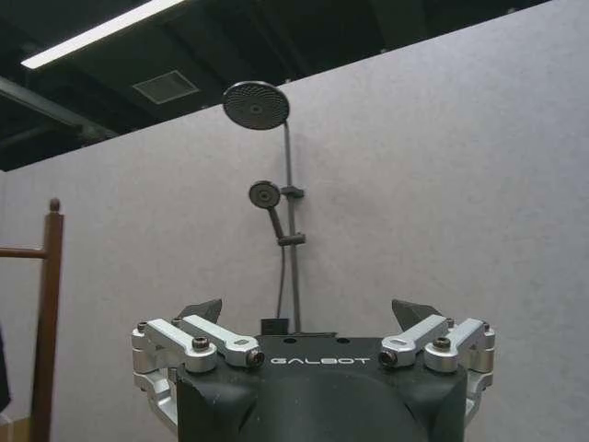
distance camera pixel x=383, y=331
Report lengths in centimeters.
124.9 centimeters
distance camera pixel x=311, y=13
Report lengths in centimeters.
381.9 centimeters
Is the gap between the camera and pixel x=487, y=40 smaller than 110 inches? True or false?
true
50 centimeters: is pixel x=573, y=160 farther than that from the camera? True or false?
true
